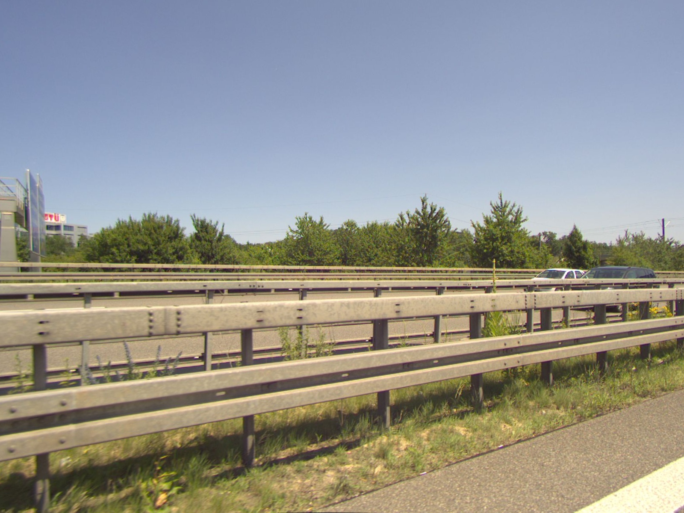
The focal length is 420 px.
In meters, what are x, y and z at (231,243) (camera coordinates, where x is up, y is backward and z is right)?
(1.35, -44.34, -11.72)

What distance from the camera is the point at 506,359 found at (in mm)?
4314

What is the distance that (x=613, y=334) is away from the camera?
18.8 ft

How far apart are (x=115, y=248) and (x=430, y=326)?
36.2 m

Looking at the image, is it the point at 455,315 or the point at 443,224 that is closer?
the point at 455,315

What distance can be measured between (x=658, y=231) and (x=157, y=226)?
64.9m

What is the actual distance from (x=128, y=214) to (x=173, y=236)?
4.58 meters

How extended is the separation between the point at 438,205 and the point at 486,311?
30.4 meters

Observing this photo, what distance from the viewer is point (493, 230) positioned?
38228 millimetres

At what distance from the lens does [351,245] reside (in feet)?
168

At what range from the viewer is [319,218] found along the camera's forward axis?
1946 inches

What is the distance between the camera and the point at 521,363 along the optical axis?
4449mm

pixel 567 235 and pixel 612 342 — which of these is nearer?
pixel 612 342

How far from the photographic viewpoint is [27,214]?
80.1 ft

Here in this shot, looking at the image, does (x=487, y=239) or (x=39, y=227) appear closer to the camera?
(x=39, y=227)

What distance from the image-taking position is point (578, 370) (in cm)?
609

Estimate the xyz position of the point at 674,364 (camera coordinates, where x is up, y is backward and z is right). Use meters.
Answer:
(-1.54, -6.41, 4.94)

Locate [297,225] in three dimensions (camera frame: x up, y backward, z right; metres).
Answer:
(3.45, -48.69, -5.15)

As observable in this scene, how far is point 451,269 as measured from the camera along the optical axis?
116 ft

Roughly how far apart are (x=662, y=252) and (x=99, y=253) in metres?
66.8

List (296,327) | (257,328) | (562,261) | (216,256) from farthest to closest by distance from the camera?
(562,261) > (216,256) > (296,327) > (257,328)

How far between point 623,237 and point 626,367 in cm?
5877

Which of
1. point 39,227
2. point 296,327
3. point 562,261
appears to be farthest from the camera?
point 562,261
